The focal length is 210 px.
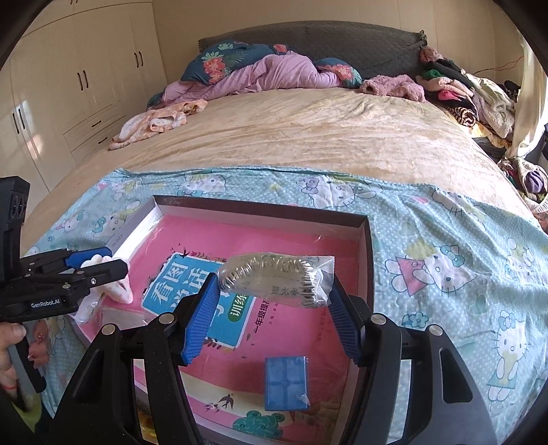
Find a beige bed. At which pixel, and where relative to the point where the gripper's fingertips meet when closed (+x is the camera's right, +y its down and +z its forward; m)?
(291, 130), offset (0.049, -0.283, 0.383)

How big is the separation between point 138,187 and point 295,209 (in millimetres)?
368

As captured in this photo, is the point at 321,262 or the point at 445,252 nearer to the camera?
the point at 321,262

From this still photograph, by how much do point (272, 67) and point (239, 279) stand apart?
136.0cm

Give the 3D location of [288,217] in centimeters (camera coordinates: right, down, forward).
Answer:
(1.9, -0.9, 23.9)

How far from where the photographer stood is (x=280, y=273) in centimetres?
10.7

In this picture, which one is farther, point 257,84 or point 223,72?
point 257,84

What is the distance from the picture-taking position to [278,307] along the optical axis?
18.1cm

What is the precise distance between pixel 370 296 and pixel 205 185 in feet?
1.009

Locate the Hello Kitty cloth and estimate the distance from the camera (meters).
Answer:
[445,260], 0.186 meters

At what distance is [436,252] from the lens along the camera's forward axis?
0.197 meters

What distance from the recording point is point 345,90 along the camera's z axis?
3.402 ft

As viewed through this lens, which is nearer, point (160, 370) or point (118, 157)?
point (160, 370)

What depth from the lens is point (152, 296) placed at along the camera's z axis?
7.72 inches

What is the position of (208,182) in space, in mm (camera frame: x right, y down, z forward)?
(-113, -75, 357)

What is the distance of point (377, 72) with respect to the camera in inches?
47.79

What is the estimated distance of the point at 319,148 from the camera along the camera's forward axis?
0.417m

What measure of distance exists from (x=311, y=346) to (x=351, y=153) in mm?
371

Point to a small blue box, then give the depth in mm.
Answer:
(286, 383), 112 mm

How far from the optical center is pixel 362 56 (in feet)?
3.867
